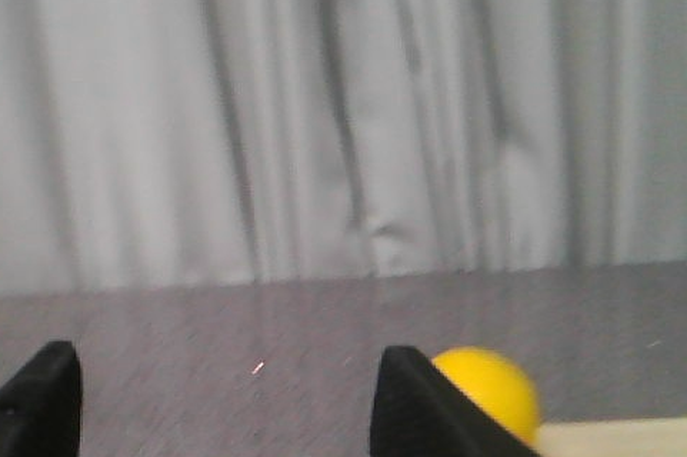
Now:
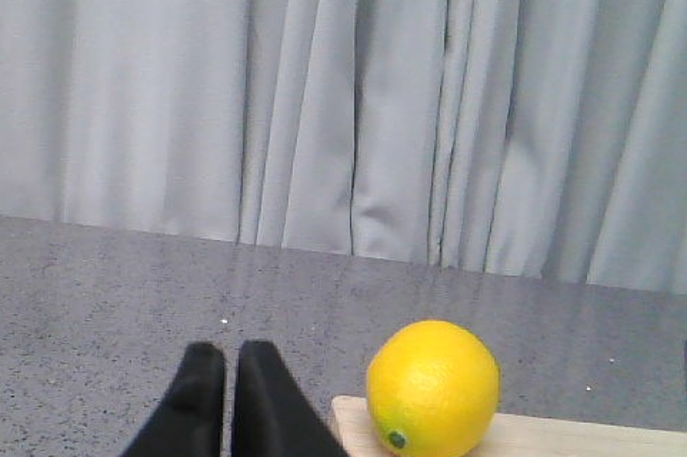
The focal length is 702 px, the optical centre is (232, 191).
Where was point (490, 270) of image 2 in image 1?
[514, 268]
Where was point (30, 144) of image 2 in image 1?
[42, 222]
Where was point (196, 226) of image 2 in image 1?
[216, 273]
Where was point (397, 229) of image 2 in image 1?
[413, 242]
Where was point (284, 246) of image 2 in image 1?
[305, 278]
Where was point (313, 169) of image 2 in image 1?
[320, 198]
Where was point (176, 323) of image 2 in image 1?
[212, 377]
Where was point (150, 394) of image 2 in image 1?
[199, 456]
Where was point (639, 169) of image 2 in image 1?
[639, 143]
